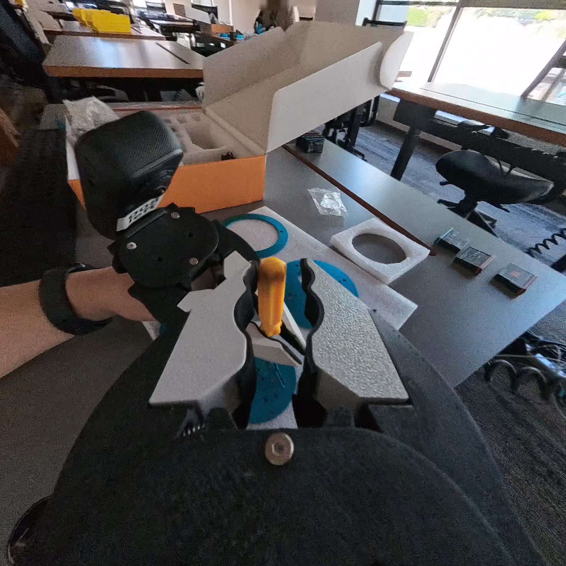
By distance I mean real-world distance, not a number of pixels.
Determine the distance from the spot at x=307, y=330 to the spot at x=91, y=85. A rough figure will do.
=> 179 cm
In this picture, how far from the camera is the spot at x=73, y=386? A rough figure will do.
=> 22 cm
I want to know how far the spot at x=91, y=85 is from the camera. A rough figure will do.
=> 125 cm
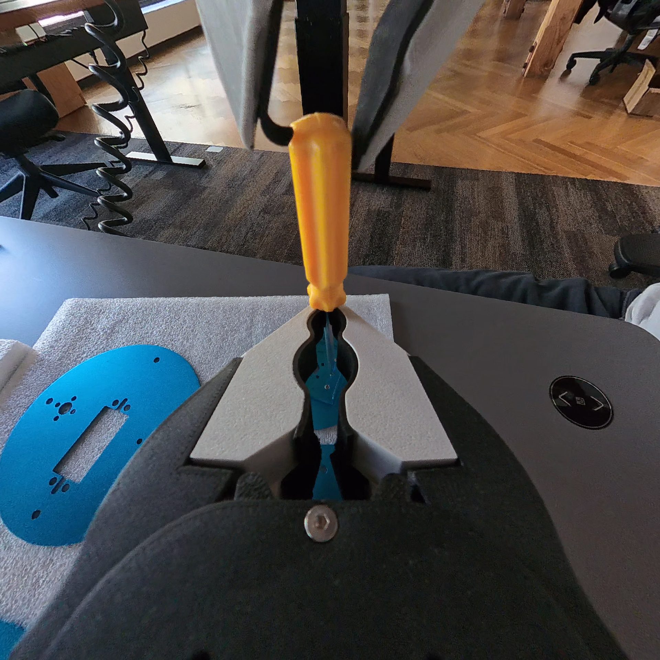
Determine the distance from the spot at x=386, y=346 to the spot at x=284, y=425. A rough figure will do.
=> 5 cm
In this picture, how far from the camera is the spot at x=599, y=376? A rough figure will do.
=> 19 cm
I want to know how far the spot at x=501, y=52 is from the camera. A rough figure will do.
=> 286 cm
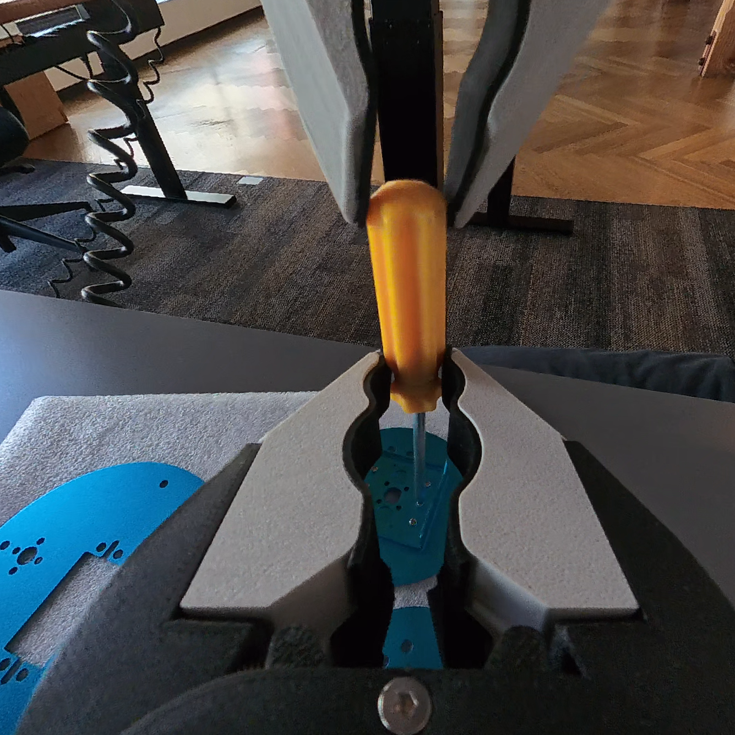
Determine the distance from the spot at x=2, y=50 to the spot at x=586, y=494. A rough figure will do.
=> 161 cm
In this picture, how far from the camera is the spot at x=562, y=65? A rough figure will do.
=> 8 cm
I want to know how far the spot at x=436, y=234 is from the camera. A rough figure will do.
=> 10 cm
